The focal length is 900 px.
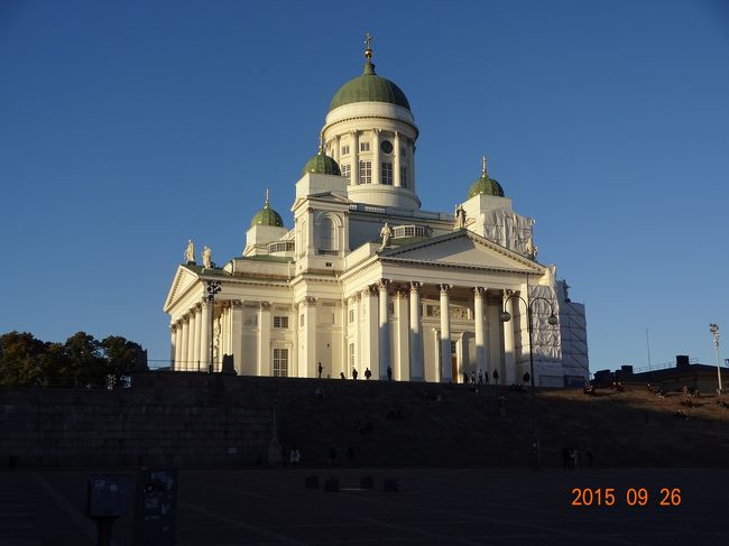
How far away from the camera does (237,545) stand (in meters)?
15.4

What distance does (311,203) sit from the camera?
73938 millimetres

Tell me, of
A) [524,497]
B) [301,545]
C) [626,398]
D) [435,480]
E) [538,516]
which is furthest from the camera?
[626,398]

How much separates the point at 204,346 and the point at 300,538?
58308 mm

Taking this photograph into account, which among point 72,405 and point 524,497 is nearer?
point 524,497

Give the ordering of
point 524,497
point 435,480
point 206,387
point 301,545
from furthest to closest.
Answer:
1. point 206,387
2. point 435,480
3. point 524,497
4. point 301,545

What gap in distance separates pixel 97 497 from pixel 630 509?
1537cm

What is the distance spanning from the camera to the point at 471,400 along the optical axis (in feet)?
178

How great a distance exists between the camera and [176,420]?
43.0 meters

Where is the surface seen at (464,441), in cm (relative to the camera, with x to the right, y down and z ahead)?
(530, 889, 4759)

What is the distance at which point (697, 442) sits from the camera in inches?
2002

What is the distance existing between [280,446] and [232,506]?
2122 centimetres

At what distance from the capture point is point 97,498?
11.5 metres

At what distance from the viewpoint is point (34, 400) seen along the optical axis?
4166 cm

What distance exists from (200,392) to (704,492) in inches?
1049

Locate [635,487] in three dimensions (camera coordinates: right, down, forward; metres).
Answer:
(9.00, 7.11, 29.92)

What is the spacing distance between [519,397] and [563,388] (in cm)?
918

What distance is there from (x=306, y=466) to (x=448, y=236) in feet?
101

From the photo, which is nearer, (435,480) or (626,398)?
(435,480)

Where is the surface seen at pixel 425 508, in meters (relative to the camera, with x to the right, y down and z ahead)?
(1.51, 5.82, 22.27)

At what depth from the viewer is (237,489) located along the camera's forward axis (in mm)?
28141

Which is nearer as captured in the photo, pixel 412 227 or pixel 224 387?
pixel 224 387

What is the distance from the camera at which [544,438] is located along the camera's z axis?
49000 mm
